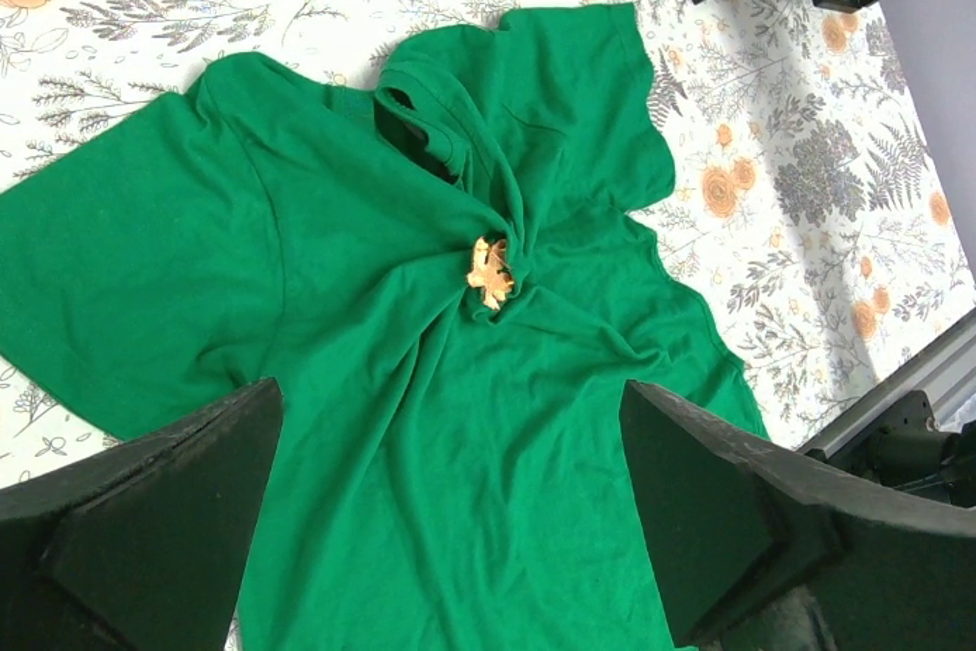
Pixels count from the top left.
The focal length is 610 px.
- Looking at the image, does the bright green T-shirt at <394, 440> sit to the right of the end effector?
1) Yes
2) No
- 2
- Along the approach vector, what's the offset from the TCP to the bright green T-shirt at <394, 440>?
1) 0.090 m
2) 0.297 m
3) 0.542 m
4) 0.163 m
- 1
